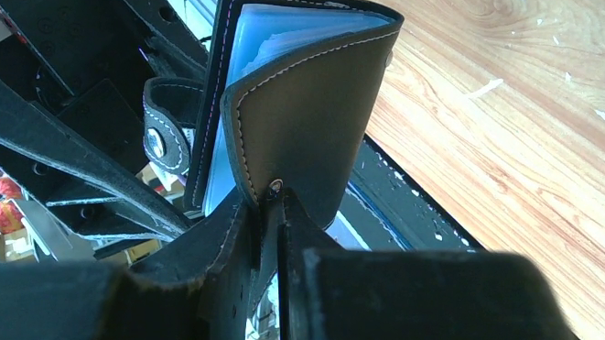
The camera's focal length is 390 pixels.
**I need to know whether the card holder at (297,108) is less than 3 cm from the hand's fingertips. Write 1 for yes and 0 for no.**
0

